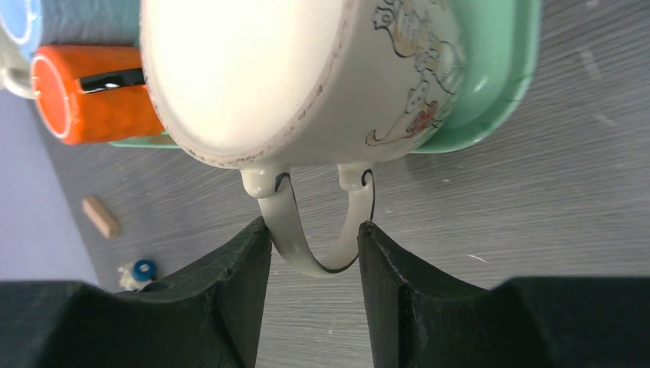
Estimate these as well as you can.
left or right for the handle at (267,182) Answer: Left for the handle at (267,182).
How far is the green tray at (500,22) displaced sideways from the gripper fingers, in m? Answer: 0.090 meters right or so.
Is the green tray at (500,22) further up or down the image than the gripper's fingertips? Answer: The green tray at (500,22) is further up in the image.
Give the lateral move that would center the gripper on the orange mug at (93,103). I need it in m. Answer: That's 0.182 meters left.
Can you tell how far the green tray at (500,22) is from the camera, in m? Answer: The depth is 0.159 meters.
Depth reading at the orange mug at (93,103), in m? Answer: Its depth is about 0.268 meters.
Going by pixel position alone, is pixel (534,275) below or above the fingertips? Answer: In the image, pixel (534,275) is below the fingertips.
